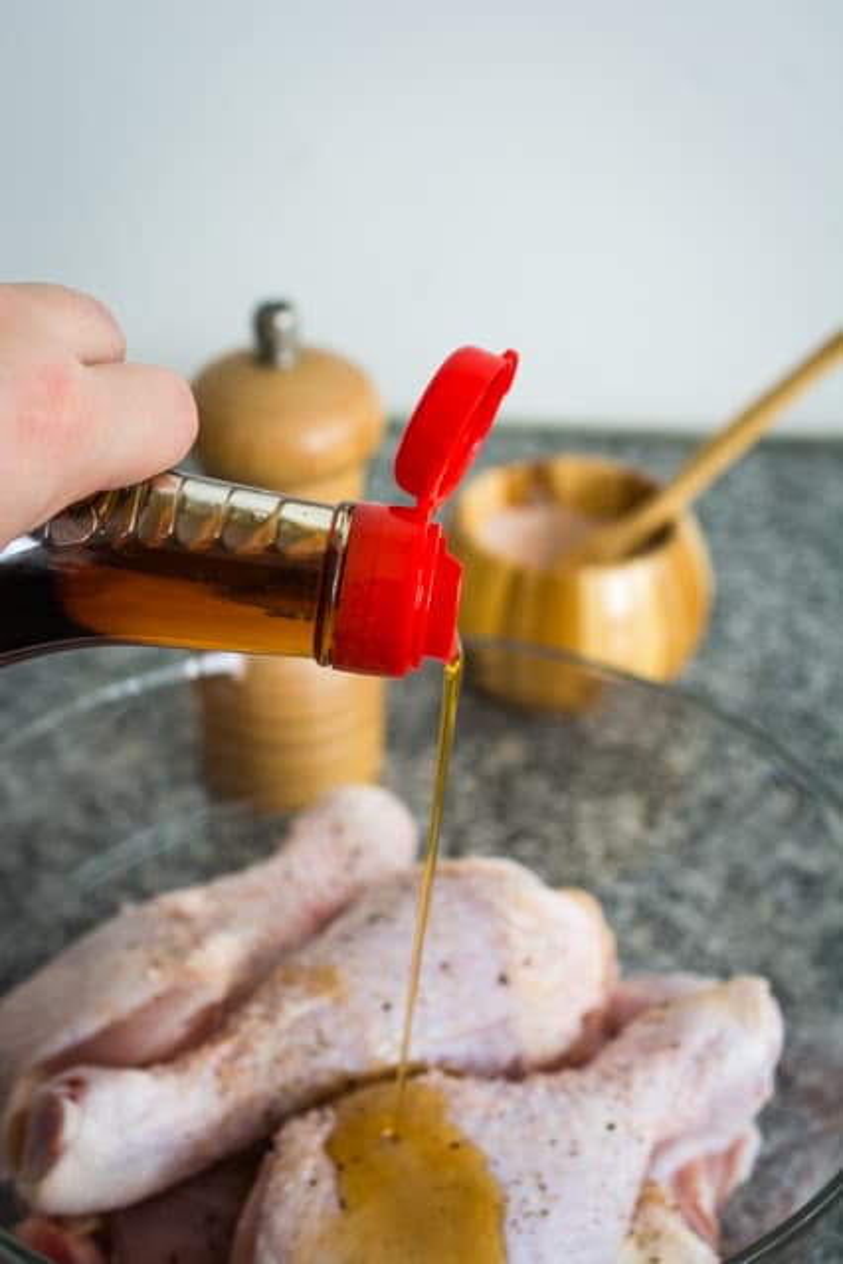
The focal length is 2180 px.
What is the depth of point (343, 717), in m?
0.640
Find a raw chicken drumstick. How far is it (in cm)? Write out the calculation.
Pixel: (333, 1031)
Endpoints: (18, 1173), (600, 912)
Span in pixels = sqrt((600 - 18)^2 + (1173 - 912)^2) = 638 px
True span: about 14.9 cm
Depth = focal length * true span / span in pixels = 2180 * 14.9 / 638 = 50.9 cm
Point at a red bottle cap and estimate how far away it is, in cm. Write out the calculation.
Pixel: (404, 537)
Endpoints: (369, 671), (475, 347)
Span in pixels = sqrt((475 - 369)^2 + (671 - 347)^2) = 341 px
True span: about 5.7 cm
Depth = focal length * true span / span in pixels = 2180 * 5.7 / 341 = 36.4 cm
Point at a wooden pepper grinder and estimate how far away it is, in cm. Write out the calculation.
Pixel: (317, 461)
Endpoints: (285, 303), (293, 806)
Span in pixels = sqrt((293 - 285)^2 + (806 - 303)^2) = 503 px
True span: about 14.3 cm
Depth = focal length * true span / span in pixels = 2180 * 14.3 / 503 = 62.0 cm
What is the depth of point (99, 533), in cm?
36.4
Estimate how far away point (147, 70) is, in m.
0.779
